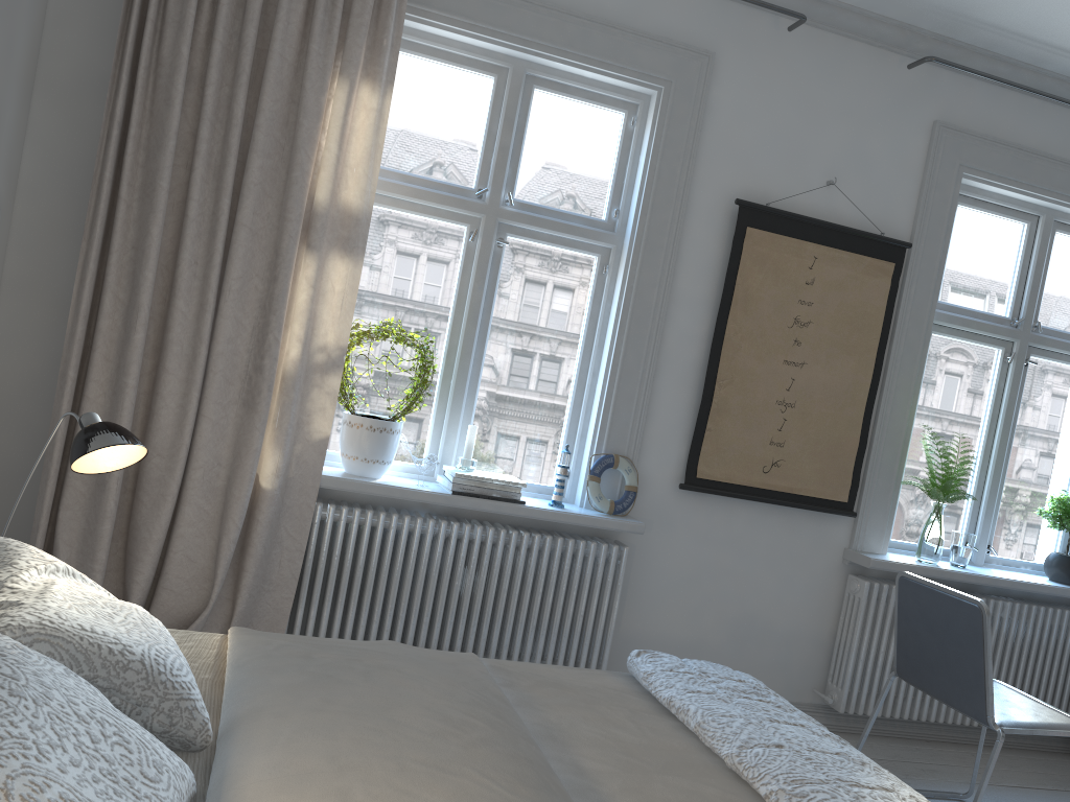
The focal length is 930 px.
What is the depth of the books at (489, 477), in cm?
336.1
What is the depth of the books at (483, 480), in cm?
336.1
